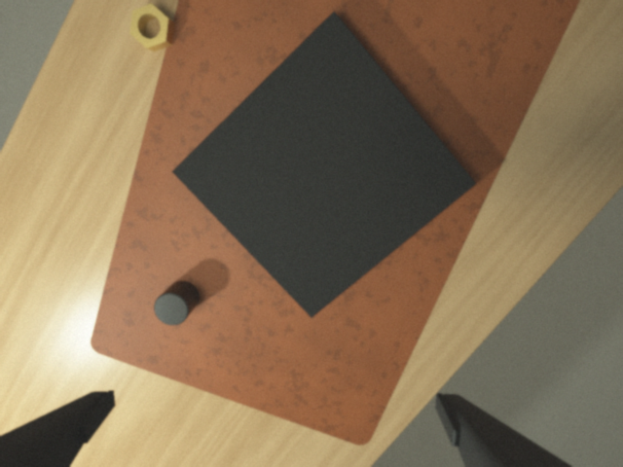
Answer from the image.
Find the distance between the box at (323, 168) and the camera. 38.7 cm
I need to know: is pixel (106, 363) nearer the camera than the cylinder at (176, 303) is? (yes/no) no
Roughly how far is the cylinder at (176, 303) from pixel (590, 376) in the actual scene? 154.3 cm
